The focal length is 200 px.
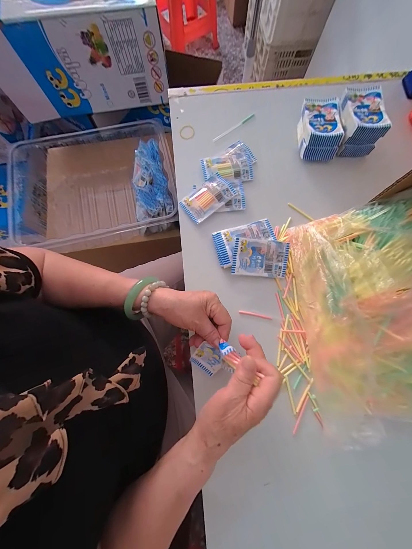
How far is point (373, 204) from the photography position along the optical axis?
0.35 m

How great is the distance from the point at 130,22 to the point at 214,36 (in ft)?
4.61

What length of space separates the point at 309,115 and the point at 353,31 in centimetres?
71.9

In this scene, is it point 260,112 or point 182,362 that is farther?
point 182,362

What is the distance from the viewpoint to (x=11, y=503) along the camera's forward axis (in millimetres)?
138

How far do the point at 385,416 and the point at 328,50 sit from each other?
4.138ft

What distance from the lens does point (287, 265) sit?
1.243ft

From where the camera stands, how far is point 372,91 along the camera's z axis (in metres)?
0.39

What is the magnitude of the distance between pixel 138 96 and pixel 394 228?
794 millimetres

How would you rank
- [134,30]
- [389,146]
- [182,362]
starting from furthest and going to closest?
[182,362]
[134,30]
[389,146]

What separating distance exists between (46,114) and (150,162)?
0.37 m

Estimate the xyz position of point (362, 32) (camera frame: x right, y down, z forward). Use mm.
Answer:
(562, -872, 710)

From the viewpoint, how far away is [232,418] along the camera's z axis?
215 millimetres

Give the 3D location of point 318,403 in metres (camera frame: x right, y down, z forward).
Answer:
(0.184, 0.211, 0.323)

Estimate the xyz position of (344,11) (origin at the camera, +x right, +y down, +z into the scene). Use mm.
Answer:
(498, -949, 711)

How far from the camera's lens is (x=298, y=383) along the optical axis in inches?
13.22

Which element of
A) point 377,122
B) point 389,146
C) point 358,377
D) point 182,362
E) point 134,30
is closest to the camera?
point 358,377

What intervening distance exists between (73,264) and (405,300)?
1.725ft

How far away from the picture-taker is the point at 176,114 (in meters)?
0.47

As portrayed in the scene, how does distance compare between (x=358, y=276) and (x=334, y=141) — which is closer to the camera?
(x=358, y=276)

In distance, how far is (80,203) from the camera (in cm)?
67.1

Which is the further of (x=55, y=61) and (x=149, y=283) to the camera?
(x=55, y=61)

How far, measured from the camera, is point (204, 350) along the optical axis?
0.32 m
